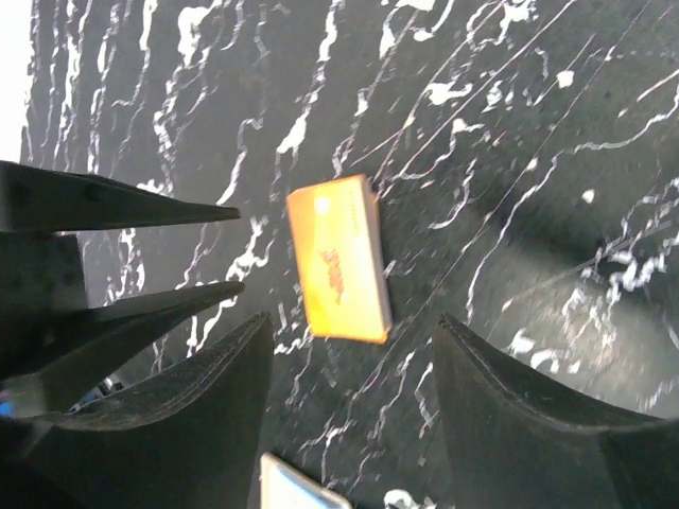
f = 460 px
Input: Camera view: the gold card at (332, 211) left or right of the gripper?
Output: Left.
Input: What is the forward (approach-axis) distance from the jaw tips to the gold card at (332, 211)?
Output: 10.3 cm.
